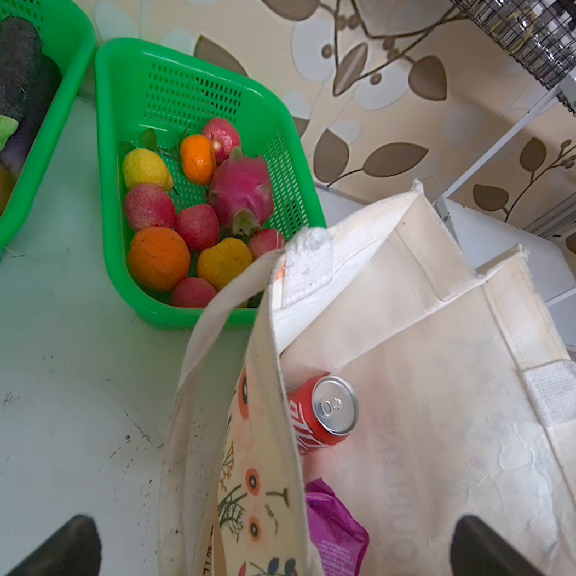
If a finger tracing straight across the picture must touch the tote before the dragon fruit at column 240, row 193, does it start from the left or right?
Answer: right
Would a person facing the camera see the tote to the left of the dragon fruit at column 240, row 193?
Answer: yes
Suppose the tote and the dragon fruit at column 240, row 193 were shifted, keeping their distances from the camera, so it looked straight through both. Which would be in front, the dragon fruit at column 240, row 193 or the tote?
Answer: the tote
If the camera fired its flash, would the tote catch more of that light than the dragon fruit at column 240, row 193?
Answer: yes
